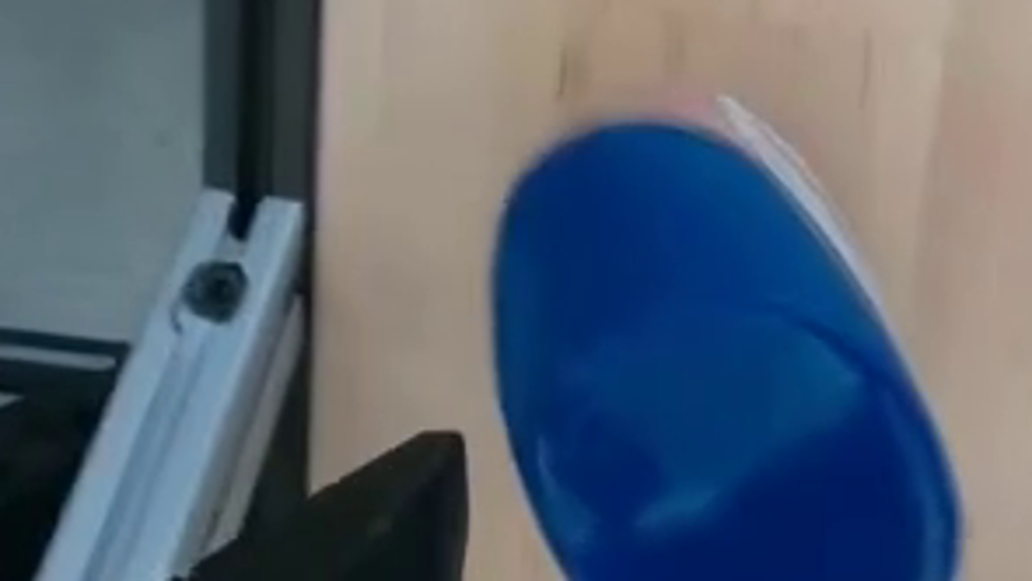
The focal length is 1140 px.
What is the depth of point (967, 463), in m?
0.199
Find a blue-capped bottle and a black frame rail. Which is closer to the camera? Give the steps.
Blue-capped bottle: pixel (729, 467), depth ≈ 10.8 cm
Black frame rail: pixel (267, 99), depth ≈ 19.4 cm
Depths: 10.8 < 19.4
Answer: blue-capped bottle
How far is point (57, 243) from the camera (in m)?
0.892
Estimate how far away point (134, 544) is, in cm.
17.6
